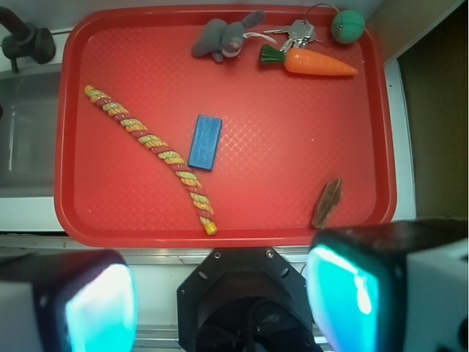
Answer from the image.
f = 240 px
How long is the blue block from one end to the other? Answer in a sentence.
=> I make the blue block about 6.3 cm.
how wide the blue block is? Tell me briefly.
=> roughly 2.9 cm
